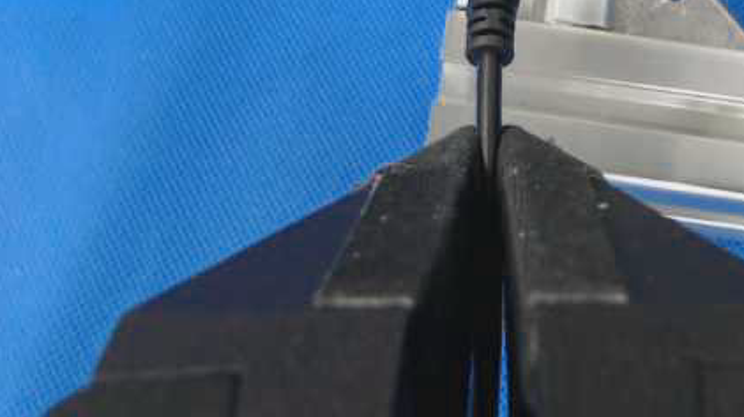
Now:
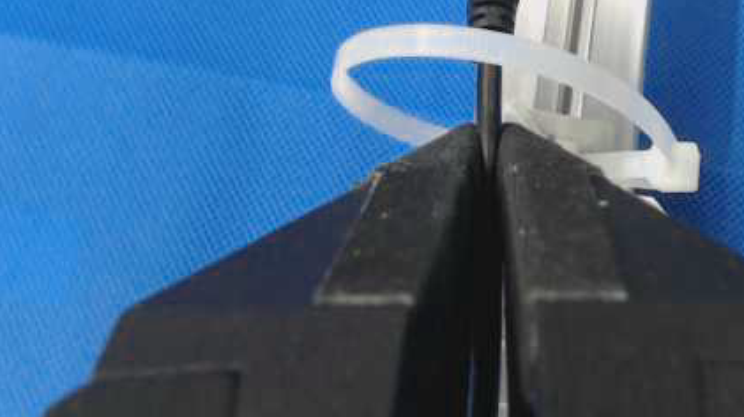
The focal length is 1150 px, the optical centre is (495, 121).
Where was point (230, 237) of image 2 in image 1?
out of view
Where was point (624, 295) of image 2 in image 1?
on the gripper
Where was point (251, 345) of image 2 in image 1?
on the gripper
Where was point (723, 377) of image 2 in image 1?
on the gripper
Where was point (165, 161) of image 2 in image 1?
out of view
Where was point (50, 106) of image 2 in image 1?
out of view
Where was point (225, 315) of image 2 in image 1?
on the gripper
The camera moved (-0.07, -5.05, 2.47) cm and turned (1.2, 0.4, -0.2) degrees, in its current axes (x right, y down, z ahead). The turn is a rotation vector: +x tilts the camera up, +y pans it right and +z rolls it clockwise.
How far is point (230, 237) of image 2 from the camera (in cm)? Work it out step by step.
In image 1: out of view, so can't triangulate
Depth by eye ≈ 22.4 cm
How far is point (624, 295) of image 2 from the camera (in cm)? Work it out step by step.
In image 1: it moves with the camera, so can't triangulate
Depth by eye ≈ 8.5 cm
